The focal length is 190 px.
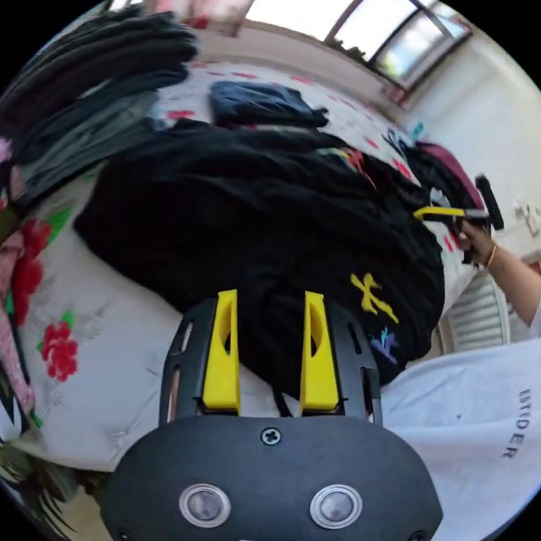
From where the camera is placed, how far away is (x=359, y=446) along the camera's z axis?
3.5 cm

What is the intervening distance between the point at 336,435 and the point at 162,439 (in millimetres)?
54

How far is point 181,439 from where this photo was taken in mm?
37

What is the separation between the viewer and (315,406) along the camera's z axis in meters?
0.056

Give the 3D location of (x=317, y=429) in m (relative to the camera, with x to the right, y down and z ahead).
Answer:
(0.014, 0.047, 0.041)

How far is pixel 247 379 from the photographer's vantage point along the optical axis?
181 mm

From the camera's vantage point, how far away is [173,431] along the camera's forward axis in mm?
39

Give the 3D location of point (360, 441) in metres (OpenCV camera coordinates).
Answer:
(0.027, 0.050, 0.036)

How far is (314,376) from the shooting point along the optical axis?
0.216 feet

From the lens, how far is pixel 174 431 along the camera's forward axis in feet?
0.127

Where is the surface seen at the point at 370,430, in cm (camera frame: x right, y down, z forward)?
(3.1, 4.9, 3.9)

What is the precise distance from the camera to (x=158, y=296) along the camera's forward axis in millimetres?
192

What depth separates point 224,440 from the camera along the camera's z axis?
3.8cm
